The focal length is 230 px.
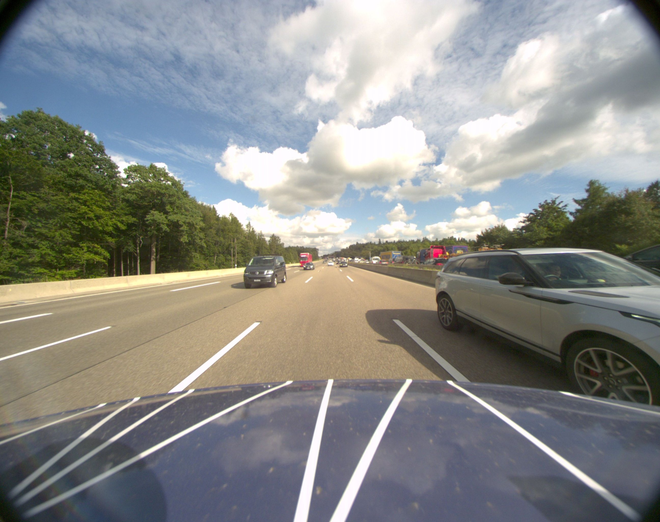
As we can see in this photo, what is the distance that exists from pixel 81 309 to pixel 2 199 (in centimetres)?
3666

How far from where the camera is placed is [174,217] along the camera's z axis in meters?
41.9

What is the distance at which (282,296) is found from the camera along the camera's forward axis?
37.0 ft

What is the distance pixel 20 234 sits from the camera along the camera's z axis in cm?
2813

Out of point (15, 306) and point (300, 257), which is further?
point (300, 257)

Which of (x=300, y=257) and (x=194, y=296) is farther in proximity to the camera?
(x=300, y=257)

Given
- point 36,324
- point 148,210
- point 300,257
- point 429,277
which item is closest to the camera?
point 429,277

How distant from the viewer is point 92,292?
13.8m

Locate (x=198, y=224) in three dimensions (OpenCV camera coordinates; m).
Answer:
(-25.79, -7.62, 44.93)

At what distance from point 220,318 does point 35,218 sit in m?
43.0

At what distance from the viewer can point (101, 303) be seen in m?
10.7

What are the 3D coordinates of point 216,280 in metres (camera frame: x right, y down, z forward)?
(-11.52, 1.66, 23.19)

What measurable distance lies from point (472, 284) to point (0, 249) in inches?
1800

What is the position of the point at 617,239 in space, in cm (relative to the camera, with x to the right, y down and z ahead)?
(3623, -306, 2935)

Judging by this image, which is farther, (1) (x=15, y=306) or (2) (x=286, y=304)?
(1) (x=15, y=306)

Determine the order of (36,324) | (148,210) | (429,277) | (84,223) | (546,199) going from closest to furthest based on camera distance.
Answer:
(429,277)
(36,324)
(84,223)
(546,199)
(148,210)

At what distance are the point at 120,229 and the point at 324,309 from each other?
59088mm

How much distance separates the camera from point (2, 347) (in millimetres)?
5051

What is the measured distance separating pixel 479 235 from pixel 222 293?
193ft

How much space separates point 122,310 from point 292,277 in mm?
15506

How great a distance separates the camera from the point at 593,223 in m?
31.7

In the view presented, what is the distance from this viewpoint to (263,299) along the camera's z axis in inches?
413

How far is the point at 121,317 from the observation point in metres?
7.59
